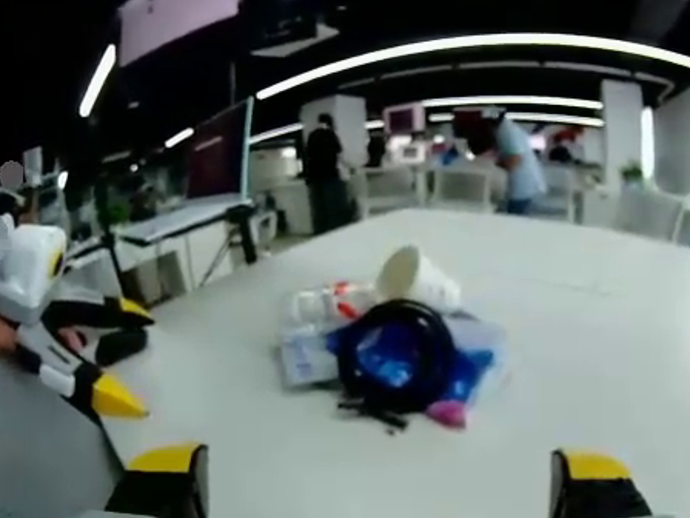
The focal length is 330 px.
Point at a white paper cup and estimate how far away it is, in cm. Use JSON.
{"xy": [408, 278], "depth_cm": 33.3}
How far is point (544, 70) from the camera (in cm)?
358.3
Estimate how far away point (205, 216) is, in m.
0.597
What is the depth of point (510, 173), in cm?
228.7
